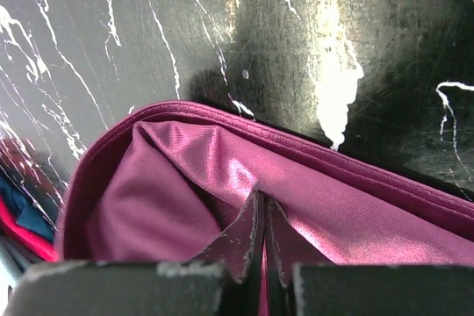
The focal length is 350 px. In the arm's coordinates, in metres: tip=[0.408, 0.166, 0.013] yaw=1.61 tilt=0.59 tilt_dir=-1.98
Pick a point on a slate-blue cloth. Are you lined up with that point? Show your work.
Slate-blue cloth: pixel (27, 215)
Spot straight below the gripper: (268, 197)
Error right in the image ≈ -0.301 m
Error up in the image ≈ -0.160 m
Image right, in the arm's axes = (cos(yaw), sin(yaw)) = (cos(1.61), sin(1.61)) = (-0.039, 0.999)
Image up, in the arm's axes = (-sin(yaw), cos(yaw)) = (-0.999, -0.039)
Move = error right * image right + error up * image up = -0.301 * (-0.039, 0.999) + (-0.160) * (-0.999, -0.039) = (0.172, -0.294) m
Target = tip + move = (0.408, 0.166) + (0.172, -0.294) = (0.580, -0.128) m
Length of the move = sqrt(0.172^2 + (-0.294)^2) = 0.341 m
Lined up (within 0.02 m)? 0.341 >= 0.02, so no
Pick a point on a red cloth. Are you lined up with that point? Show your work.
Red cloth: pixel (34, 242)
Spot straight below the gripper: (268, 197)
Error right in the image ≈ -0.292 m
Error up in the image ≈ -0.190 m
Image right, in the arm's axes = (cos(yaw), sin(yaw)) = (cos(1.61), sin(1.61)) = (-0.039, 0.999)
Image up, in the arm's axes = (-sin(yaw), cos(yaw)) = (-0.999, -0.039)
Move = error right * image right + error up * image up = -0.292 * (-0.039, 0.999) + (-0.190) * (-0.999, -0.039) = (0.201, -0.284) m
Target = tip + move = (0.408, 0.166) + (0.201, -0.284) = (0.609, -0.118) m
Length of the move = sqrt(0.201^2 + (-0.284)^2) = 0.348 m
Lined up (within 0.02 m)? 0.348 >= 0.02, so no
